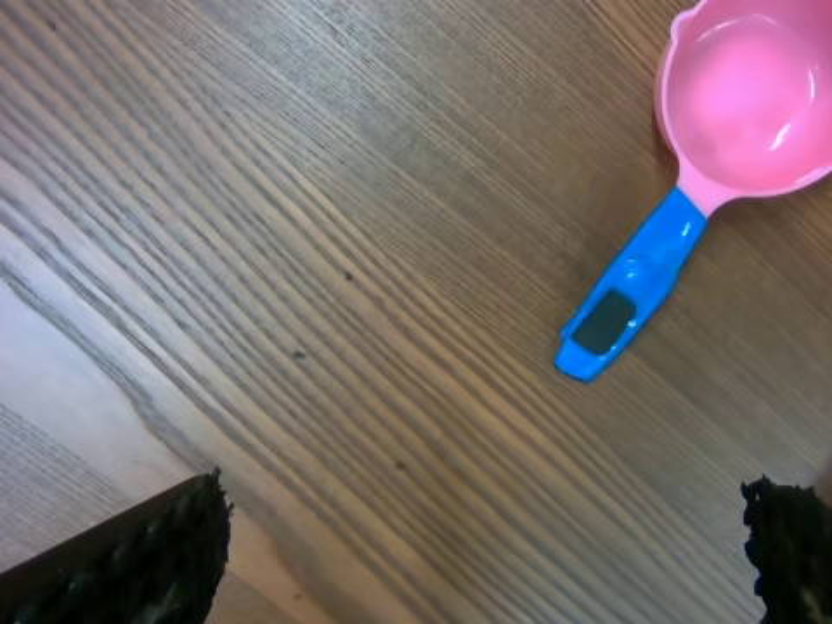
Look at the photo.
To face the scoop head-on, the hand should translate 10.4 cm right and 6.4 cm up.
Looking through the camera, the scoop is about 21.1 cm away.
